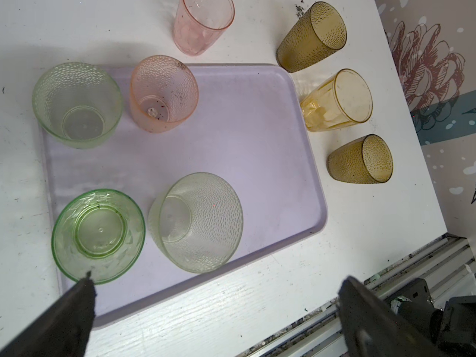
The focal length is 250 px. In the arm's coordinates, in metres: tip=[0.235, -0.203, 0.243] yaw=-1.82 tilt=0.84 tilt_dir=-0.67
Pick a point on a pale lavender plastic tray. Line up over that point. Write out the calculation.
Pale lavender plastic tray: at (241, 139)
Going straight down, the gripper lands at: (142, 252)
Offset right in the picture ≈ 0.150 m
Offset up in the picture ≈ 0.139 m
Picture right, in the arm's axes = (cos(yaw), sin(yaw)) = (cos(-1.82), sin(-1.82)) = (-0.247, -0.969)
Picture up, in the arm's axes = (-sin(yaw), cos(yaw)) = (0.969, -0.247)
Move = offset right × picture right + offset up × picture up = 0.150 × (-0.247, -0.969) + 0.139 × (0.969, -0.247) = (0.098, -0.180) m
Target = tip + move = (0.235, -0.203) + (0.098, -0.180) = (0.333, -0.383) m
Distance to move = √(0.098² + (-0.180)²) = 0.205 m
Already lined up (within 0.02 m)? 0.205 ≥ 0.02, so no
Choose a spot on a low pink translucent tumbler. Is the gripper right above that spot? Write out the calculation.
Low pink translucent tumbler: at (206, 7)
Going straight down, the gripper lands at: (142, 252)
Offset right in the picture ≈ 0.074 m
Offset up in the picture ≈ 0.307 m
Picture right, in the arm's axes = (cos(yaw), sin(yaw)) = (cos(-1.82), sin(-1.82)) = (-0.247, -0.969)
Picture up, in the arm's axes = (-sin(yaw), cos(yaw)) = (0.969, -0.247)
Move = offset right × picture right + offset up × picture up = 0.074 × (-0.247, -0.969) + 0.307 × (0.969, -0.247) = (0.279, -0.148) m
Target = tip + move = (0.235, -0.203) + (0.279, -0.148) = (0.514, -0.351) m
Distance to move = √(0.279² + (-0.148)²) = 0.316 m
Lined up (within 0.02 m)? 0.316 ≥ 0.02, so no
